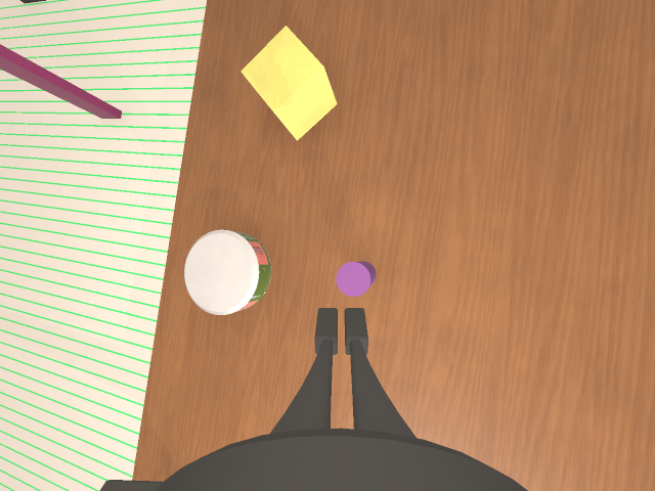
Q: In this picture, how far from the camera is the point at (8,134)?
[A] 132.0 centimeters
[B] 32.1 centimeters
[C] 267.6 centimeters
[D] 65.1 centimeters
A: A
Q: What is the direct line distance between the can at pixel (226,271) and the cube at pixel (291,83)?
[A] 8.9 centimeters
[B] 18.1 centimeters
A: B
Q: I'd like to know the distance between the point at (8,134) and the cylinder at pixel (355,278).
[A] 59.1 centimeters
[B] 110.3 centimeters
[C] 205.9 centimeters
A: C
Q: Tell me how far into the scene the can at pixel (226,271) sits, measured from the camera.
[A] 7.2 centimeters
[B] 25.6 centimeters
[C] 13.6 centimeters
A: B
Q: What's the camera depth reading for the point at (269,300)?
[A] 28.2 centimeters
[B] 15.2 centimeters
A: A
Q: how far is the point at (111,260) from the point at (513,68) in real life
[A] 305.7 centimeters
[B] 141.8 centimeters
[C] 658.7 centimeters
A: B
Q: Find the distance between the cylinder at pixel (355,278) and the camera.
[A] 10.4 centimeters
[B] 19.2 centimeters
A: B
Q: Judging from the image, how far is the point at (643,458) from the point at (23,339)?
[A] 501.0 centimeters
[B] 801.1 centimeters
[C] 196.0 centimeters
[D] 313.3 centimeters
A: C
